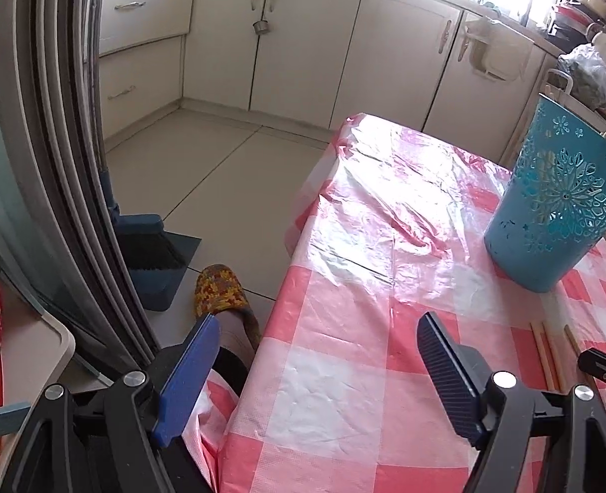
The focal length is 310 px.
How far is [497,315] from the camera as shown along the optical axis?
0.676 ft

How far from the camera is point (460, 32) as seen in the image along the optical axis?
80.2cm

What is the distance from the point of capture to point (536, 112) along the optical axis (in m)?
0.192

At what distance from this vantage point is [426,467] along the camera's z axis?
0.119 meters

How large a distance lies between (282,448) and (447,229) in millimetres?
240

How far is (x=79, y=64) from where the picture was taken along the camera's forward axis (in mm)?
179

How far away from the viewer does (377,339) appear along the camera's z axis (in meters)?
0.175

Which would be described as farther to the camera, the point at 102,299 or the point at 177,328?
the point at 177,328

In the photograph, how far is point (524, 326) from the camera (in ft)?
0.658

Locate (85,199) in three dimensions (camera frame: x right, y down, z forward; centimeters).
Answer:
(-23.2, -4.6, 26.4)

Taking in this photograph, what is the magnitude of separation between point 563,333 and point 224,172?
3.394 feet

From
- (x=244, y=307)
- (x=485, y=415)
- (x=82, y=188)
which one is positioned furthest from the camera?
(x=244, y=307)

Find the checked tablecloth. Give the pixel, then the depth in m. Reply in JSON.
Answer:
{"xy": [359, 411], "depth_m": 0.141}

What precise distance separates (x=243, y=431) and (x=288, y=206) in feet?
2.833

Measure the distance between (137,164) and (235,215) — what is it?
1.531 feet

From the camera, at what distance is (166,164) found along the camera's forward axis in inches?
39.83

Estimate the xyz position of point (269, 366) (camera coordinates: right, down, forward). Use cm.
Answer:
(-1.8, 6.2, 15.1)

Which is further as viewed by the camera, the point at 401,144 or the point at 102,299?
the point at 401,144
